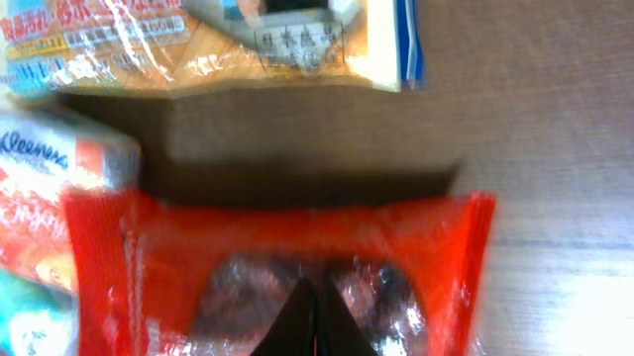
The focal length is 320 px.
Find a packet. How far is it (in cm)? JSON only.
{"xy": [347, 281], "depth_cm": 10.6}
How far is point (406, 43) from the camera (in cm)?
10.2
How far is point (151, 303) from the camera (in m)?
0.123
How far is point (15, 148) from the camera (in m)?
0.129
